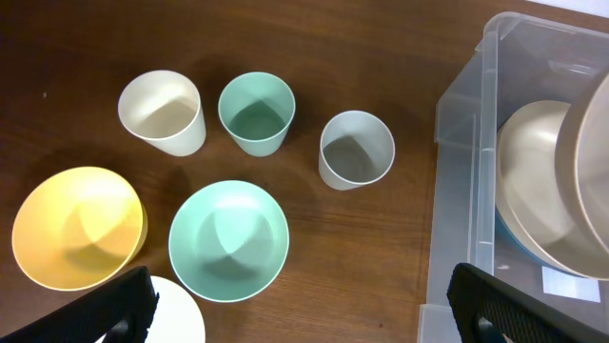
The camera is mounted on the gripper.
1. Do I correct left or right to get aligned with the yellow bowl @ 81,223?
left
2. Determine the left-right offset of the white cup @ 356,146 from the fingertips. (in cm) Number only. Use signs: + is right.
6.2
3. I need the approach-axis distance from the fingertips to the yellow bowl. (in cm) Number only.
21.2
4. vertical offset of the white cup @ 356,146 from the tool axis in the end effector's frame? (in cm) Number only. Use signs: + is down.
6.6
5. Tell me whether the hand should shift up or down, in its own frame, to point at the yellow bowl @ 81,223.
down
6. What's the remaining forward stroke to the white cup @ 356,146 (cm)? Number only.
28.5
